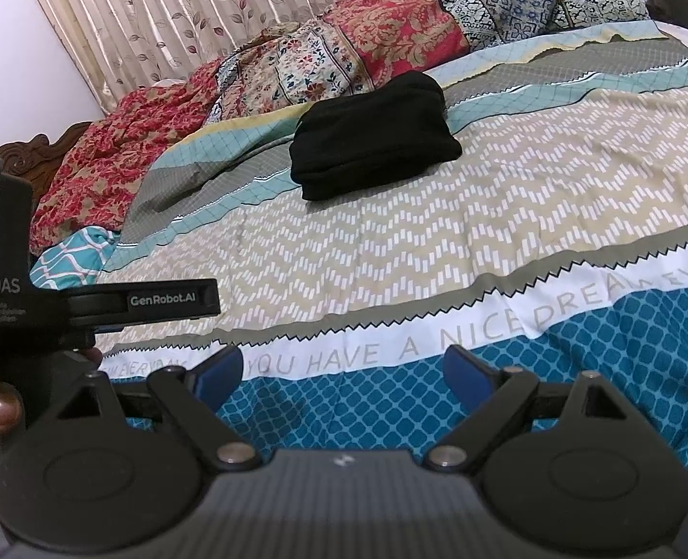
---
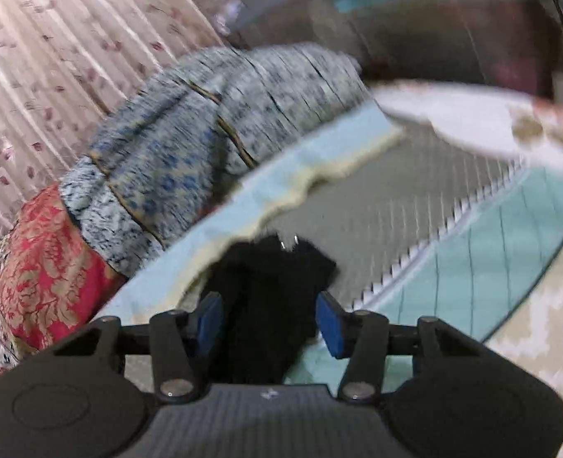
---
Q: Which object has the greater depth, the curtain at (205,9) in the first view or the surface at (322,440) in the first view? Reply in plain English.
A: Comparing the curtain at (205,9) in the first view with the surface at (322,440) in the first view, the object at greater depth is the curtain at (205,9) in the first view.
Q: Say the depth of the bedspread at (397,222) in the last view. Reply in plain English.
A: From the lens, the bedspread at (397,222) in the last view is about 0.263 m away.
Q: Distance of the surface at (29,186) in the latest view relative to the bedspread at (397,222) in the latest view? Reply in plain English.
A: As the crow flies, the bedspread at (397,222) in the latest view to the surface at (29,186) in the latest view is 1.233 m.
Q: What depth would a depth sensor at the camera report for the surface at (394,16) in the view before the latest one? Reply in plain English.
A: The distance from the camera to the surface at (394,16) in the view before the latest one is 0.596 m.
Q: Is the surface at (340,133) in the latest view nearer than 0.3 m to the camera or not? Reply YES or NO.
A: NO.
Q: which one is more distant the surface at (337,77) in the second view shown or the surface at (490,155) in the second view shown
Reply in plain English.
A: For the surface at (337,77) in the second view shown versus the surface at (490,155) in the second view shown, the deeper object is the surface at (337,77) in the second view shown.
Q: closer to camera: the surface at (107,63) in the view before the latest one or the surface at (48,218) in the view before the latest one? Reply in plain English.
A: Between the surface at (107,63) in the view before the latest one and the surface at (48,218) in the view before the latest one, the one that comes first in depth is the surface at (48,218) in the view before the latest one.
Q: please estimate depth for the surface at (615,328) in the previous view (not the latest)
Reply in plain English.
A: Looking through the camera, the surface at (615,328) in the previous view (not the latest) is about 0.173 m away.
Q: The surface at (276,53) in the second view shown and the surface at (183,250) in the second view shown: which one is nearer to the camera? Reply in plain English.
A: Comparing the surface at (276,53) in the second view shown with the surface at (183,250) in the second view shown, the nearer to the camera is the surface at (183,250) in the second view shown.
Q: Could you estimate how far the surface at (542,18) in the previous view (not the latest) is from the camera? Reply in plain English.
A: Seen from the camera, the surface at (542,18) in the previous view (not the latest) lies at a depth of 0.530 m.
